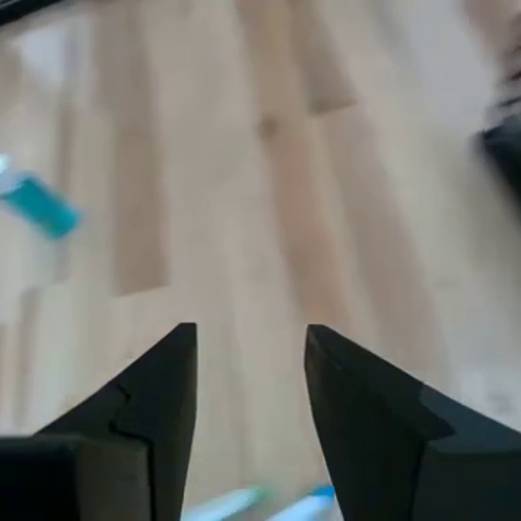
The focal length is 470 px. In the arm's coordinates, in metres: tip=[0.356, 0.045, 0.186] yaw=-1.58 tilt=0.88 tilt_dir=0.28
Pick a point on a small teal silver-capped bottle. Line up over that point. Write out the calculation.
Small teal silver-capped bottle: pixel (15, 187)
Spot straight below the gripper: (333, 437)
Gap right in the image: about -0.204 m
Gap up in the image: about 0.175 m
Image right, in the arm's axes = (cos(yaw), sin(yaw)) = (cos(-1.58), sin(-1.58)) = (-0.009, -1.000)
Image up, in the arm's axes = (-sin(yaw), cos(yaw)) = (1.000, -0.009)
Move = gap right * image right + gap up * image up = -0.204 * (-0.009, -1.000) + 0.175 * (1.000, -0.009) = (0.177, 0.202) m
Goal = tip + move = (0.356, 0.045) + (0.177, 0.202) = (0.533, 0.247) m
Length of the move = sqrt(0.177^2 + 0.202^2) = 0.269 m
Lined up before the move (within 0.02 m)? 0.269 >= 0.02, so no
